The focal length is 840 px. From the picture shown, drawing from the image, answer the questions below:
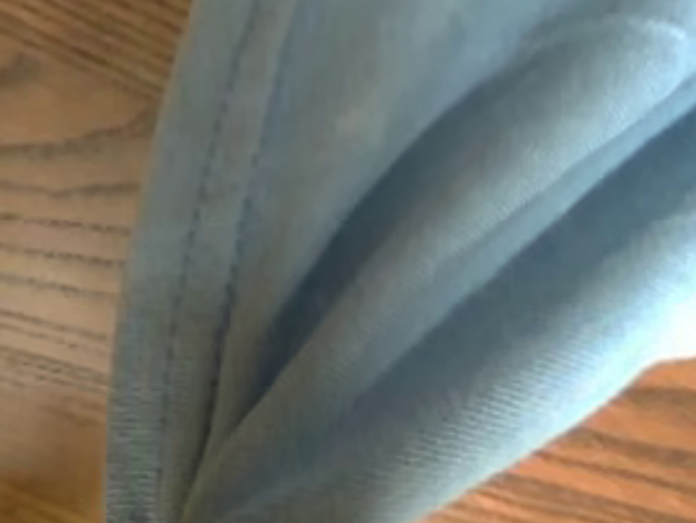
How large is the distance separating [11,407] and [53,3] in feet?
0.355

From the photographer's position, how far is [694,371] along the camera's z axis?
0.217 m

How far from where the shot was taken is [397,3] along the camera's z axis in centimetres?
17.3

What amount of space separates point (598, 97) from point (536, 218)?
0.087 feet

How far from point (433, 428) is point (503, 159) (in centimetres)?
5.5

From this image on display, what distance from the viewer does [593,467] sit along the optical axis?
229mm

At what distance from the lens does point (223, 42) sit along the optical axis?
176mm

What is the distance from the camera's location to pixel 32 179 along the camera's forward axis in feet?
0.619

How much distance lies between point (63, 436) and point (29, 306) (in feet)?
0.133

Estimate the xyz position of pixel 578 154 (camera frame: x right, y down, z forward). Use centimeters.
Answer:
(4.5, -2.1, 18.0)

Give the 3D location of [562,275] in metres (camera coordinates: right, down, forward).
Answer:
(0.041, 0.003, 0.178)

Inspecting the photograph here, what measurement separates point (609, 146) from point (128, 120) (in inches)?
3.98

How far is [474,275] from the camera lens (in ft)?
0.573

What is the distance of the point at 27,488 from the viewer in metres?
0.228

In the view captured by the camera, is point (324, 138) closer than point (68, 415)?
Yes

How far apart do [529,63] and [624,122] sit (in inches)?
0.88

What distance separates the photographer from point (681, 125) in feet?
0.609

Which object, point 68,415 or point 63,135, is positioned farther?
point 68,415

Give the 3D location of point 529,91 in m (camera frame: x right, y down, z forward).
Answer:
(0.035, -0.034, 0.178)

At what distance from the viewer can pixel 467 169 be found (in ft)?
0.575
